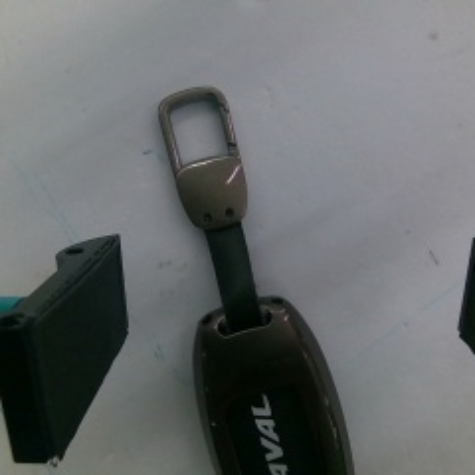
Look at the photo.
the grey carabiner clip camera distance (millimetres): 127
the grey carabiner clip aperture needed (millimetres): 21
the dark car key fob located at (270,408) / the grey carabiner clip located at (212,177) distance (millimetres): 69
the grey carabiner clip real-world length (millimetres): 43
